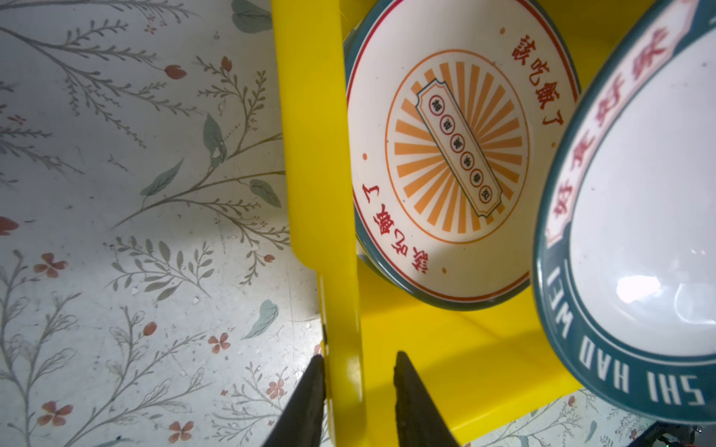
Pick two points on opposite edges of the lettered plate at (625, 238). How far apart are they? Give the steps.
Physical size ≈ 14.0 cm
Opposite edges: (624, 38), (624, 408)
Apparent size = 408 - 38 = 370 px
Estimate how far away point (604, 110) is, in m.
0.082
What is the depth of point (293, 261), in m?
0.172
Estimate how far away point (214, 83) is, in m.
0.150
